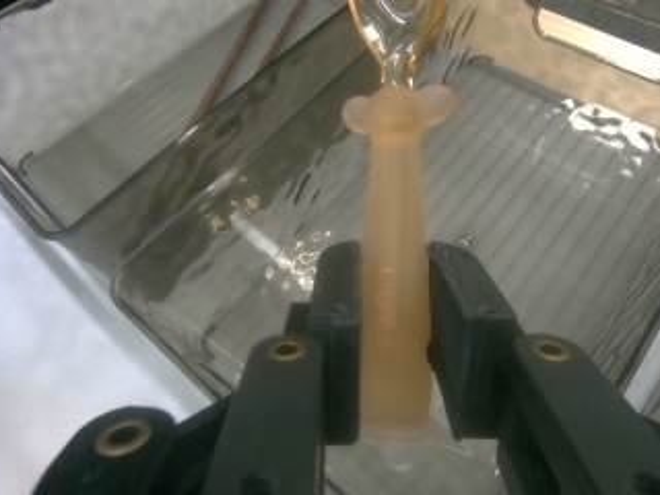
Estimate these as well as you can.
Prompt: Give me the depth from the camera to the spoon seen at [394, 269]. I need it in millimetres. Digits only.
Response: 85

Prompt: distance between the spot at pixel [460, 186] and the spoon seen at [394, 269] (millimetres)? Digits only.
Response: 179

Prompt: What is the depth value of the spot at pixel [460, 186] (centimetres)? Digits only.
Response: 24.9

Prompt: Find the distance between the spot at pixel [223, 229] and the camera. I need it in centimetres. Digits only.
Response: 19.3

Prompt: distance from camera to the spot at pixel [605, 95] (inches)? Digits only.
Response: 10.1

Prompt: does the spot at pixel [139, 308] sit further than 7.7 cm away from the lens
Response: yes

